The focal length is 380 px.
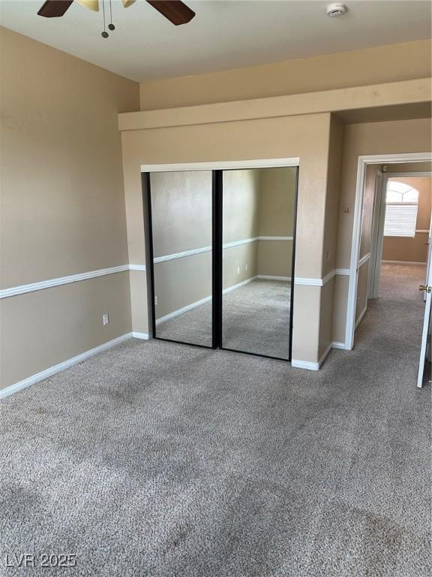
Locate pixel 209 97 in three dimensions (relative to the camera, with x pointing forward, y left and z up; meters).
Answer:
(3.85, 0.06, 1.93)

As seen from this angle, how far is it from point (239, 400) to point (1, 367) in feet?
6.46

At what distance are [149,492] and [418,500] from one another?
1.48m

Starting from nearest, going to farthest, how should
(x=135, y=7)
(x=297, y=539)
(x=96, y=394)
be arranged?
(x=297, y=539) < (x=135, y=7) < (x=96, y=394)

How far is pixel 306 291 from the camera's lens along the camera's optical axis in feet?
11.8

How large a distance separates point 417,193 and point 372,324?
6037 millimetres

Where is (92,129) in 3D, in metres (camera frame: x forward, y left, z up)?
(3.68, 1.20, 1.54)

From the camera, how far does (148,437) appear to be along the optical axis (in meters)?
2.63

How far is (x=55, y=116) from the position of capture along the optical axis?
10.8 feet

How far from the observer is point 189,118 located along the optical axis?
3.65m

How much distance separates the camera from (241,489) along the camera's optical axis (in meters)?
2.16

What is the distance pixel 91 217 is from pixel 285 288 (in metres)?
2.06

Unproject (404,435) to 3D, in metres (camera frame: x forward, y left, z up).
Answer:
(2.65, -1.32, -1.02)

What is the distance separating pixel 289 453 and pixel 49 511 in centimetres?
143

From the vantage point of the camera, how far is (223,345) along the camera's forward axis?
13.8 feet

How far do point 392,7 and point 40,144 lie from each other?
283 cm

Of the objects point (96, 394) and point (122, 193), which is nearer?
point (96, 394)

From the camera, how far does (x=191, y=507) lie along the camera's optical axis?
2027 millimetres

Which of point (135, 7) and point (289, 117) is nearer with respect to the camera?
point (135, 7)

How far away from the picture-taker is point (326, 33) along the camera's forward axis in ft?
9.64

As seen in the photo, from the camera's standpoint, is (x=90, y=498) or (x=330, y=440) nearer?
(x=90, y=498)

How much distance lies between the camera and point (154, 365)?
12.4ft

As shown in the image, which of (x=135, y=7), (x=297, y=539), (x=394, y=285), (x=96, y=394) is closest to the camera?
(x=297, y=539)
